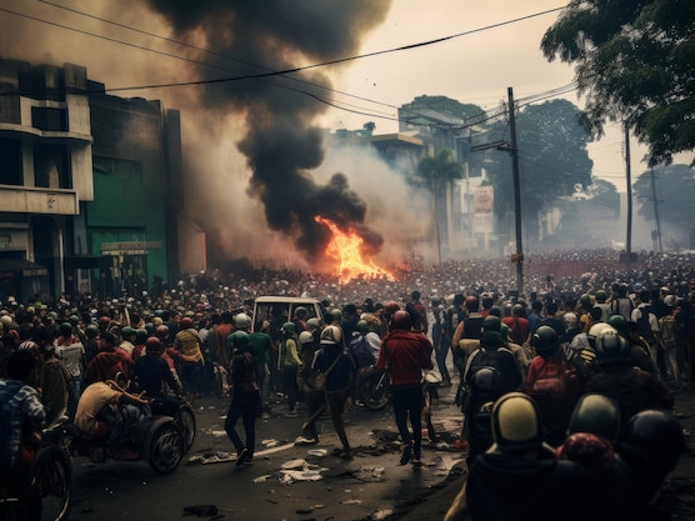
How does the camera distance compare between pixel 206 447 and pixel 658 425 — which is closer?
pixel 658 425

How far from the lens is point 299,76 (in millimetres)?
40173

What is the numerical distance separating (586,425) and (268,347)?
9833mm

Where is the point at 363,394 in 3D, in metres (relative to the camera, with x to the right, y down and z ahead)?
(0.26, 2.19, 12.62)

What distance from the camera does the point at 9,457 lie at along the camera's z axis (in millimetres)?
5790

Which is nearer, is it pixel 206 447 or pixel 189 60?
pixel 206 447

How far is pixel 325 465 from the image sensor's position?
30.2 ft

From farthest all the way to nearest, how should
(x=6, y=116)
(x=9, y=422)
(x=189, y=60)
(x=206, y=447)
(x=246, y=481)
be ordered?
(x=189, y=60)
(x=6, y=116)
(x=206, y=447)
(x=246, y=481)
(x=9, y=422)

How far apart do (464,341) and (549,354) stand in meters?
3.58

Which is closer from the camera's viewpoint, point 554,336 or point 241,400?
point 554,336

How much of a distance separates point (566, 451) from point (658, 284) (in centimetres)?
2504

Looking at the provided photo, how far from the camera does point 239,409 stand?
30.3 ft

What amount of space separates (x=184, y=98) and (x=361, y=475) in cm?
3721

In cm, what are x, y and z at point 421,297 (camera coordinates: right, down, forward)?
(328, 165, 3389)

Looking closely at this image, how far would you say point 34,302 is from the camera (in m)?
21.8

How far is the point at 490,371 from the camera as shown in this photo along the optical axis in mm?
5712

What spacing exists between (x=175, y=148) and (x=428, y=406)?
3555 centimetres

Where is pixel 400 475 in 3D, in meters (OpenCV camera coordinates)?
(0.59, 2.40, 8.60)

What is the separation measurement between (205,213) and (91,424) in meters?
40.8

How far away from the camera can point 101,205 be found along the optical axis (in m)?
37.8

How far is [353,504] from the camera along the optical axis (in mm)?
7543

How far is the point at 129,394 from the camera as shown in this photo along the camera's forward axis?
8821mm

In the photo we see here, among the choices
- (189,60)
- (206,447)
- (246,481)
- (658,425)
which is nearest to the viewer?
(658,425)
